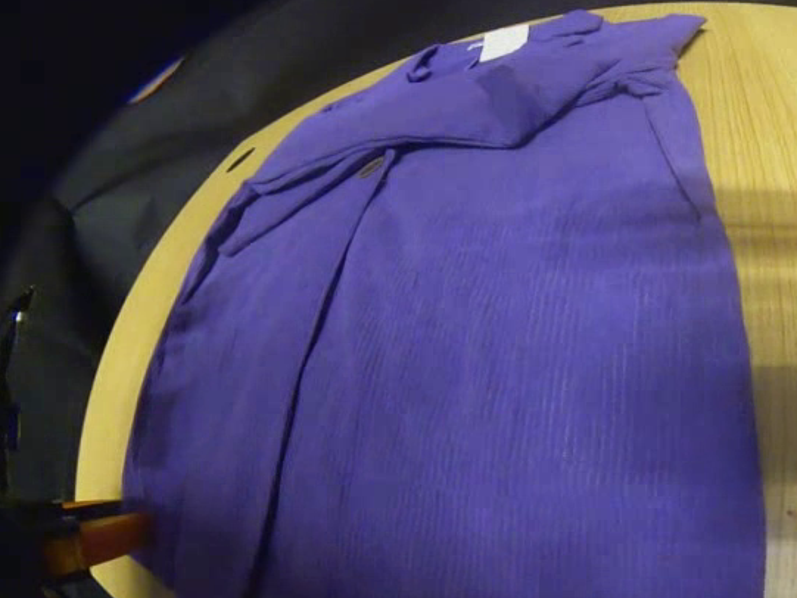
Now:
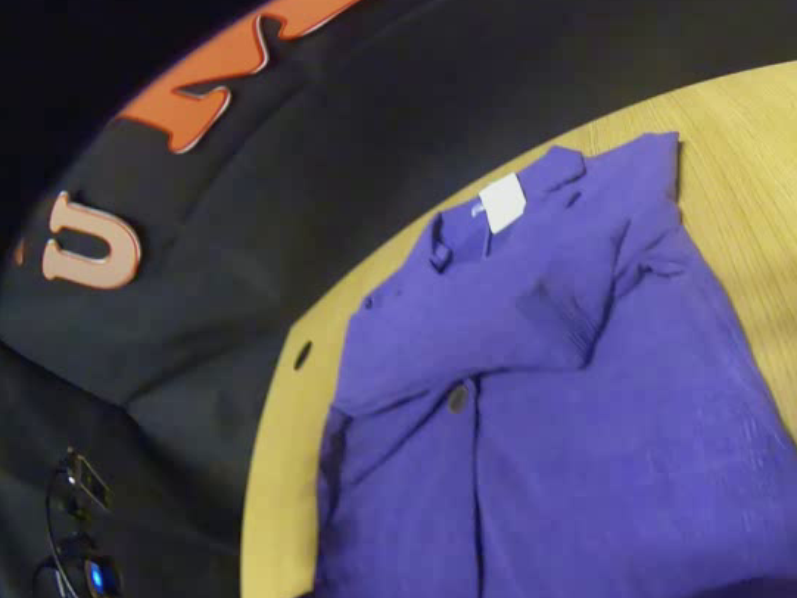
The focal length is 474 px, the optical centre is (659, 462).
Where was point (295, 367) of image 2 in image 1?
[228, 170]
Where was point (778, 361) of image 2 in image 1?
[728, 174]
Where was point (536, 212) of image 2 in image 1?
[533, 48]
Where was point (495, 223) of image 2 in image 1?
[488, 54]
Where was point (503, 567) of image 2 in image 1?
[339, 324]
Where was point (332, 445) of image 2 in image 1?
[226, 219]
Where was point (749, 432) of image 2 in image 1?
[675, 215]
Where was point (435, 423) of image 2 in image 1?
[337, 190]
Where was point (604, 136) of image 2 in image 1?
[632, 14]
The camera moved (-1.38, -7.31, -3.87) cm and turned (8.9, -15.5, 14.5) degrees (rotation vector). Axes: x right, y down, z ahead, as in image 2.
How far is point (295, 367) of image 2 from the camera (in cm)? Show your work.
Match in image 1: (228, 170)
Lens distortion: too large to triangulate
Depth ~ 55.9 cm
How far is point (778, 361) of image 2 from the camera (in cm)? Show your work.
Match in image 1: (728, 174)
Lens distortion: too large to triangulate
Depth ~ 22.8 cm
